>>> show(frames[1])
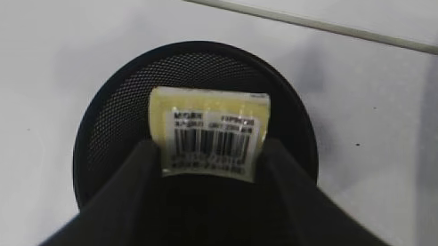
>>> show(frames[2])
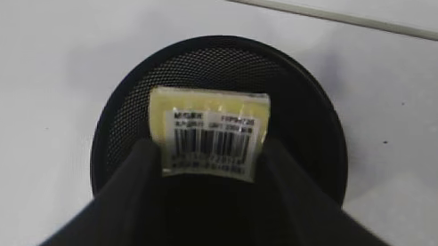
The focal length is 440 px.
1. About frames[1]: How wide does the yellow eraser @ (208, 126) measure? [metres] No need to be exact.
Approximately 0.03m.
